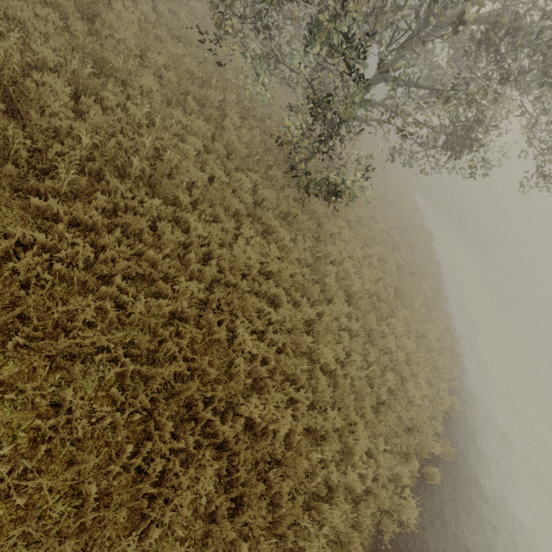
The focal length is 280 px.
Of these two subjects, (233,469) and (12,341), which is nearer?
(12,341)

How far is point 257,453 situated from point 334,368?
10.2 feet

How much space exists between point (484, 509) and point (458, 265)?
27.6 metres

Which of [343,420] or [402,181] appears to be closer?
[343,420]

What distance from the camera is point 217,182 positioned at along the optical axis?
794 centimetres

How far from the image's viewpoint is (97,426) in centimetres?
379

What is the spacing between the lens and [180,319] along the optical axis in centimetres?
539

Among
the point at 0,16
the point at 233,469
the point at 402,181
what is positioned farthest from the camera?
the point at 402,181

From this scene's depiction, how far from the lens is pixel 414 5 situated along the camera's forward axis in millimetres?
6473

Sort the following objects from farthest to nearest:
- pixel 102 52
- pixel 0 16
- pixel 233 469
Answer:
pixel 102 52, pixel 0 16, pixel 233 469

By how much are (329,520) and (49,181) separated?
7657 millimetres

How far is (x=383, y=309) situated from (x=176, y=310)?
25.8 ft

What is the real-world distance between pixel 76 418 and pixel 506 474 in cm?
1766

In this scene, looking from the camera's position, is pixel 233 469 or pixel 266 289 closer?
pixel 233 469

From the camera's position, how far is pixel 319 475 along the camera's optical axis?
5457 mm

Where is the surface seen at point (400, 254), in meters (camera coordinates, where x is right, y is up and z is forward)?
(7.53, 1.28, 16.67)

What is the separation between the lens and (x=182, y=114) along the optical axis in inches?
331

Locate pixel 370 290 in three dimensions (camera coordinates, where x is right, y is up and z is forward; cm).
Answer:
(384, -58, 1122)

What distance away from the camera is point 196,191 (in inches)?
273

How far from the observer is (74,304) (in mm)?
4180

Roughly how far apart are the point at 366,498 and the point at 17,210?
879cm

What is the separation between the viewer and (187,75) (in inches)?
355
